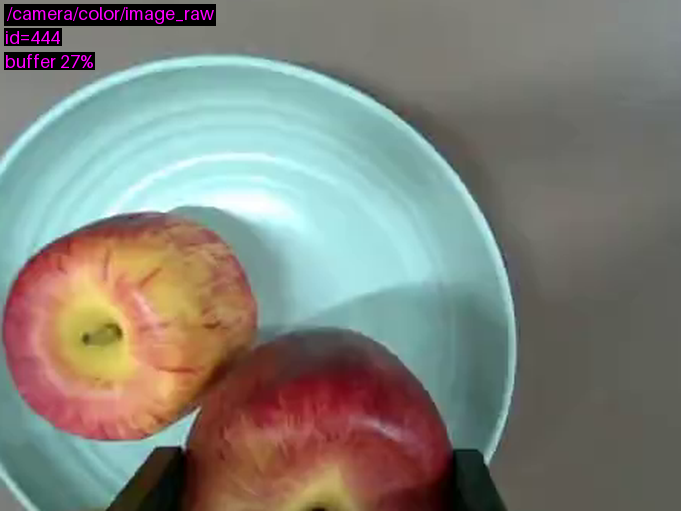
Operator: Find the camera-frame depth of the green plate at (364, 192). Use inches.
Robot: 8.2
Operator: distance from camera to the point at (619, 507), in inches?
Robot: 9.1
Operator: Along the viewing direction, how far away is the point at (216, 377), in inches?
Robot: 6.9
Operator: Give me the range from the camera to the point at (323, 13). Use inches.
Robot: 8.3
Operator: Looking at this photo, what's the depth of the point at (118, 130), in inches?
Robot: 8.2
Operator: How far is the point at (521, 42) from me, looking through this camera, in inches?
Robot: 8.2
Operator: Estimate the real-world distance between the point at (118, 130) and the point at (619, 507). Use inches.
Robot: 9.4
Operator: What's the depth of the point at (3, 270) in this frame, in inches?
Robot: 8.6
